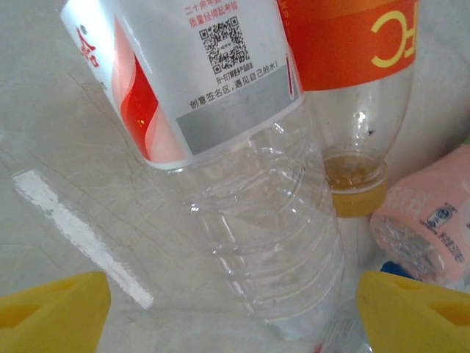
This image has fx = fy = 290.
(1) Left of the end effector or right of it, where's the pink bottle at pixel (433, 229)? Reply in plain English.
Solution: In the photo, the pink bottle at pixel (433, 229) is found to the right of the gripper.
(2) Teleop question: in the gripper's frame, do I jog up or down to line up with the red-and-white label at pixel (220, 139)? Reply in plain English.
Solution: To aim directly at the red-and-white label at pixel (220, 139), the end effector must shift, in its own frame, up.
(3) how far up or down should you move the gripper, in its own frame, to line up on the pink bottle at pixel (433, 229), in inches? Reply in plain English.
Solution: The TCP, moving up or down in the end effector's frame to center on the pink bottle at pixel (433, 229), needs to go 0.9 inches down.
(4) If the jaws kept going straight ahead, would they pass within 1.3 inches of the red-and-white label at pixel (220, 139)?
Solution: No
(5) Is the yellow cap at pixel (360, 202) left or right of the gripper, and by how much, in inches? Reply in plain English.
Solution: In the left-right direction, the yellow cap at pixel (360, 202) is displaced from the claw by 2.5 inches right.
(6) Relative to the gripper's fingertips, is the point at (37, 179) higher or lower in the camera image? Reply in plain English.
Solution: The point at (37, 179) is higher in the camera image.
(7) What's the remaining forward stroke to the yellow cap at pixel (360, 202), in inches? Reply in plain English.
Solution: Measured along the approach axis, the fingertips are short of the yellow cap at pixel (360, 202) by 2.1 inches.
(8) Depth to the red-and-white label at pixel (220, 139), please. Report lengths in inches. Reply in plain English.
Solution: The distance from the camera to the red-and-white label at pixel (220, 139) is 3.2 inches.
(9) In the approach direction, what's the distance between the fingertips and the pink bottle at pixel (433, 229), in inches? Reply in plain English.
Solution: Measured along the approach axis, the fingertips are short of the pink bottle at pixel (433, 229) by 2.4 inches.
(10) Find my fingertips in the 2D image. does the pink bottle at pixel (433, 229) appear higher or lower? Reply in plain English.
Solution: In the 2D image, the pink bottle at pixel (433, 229) appears higher than the fingertips.
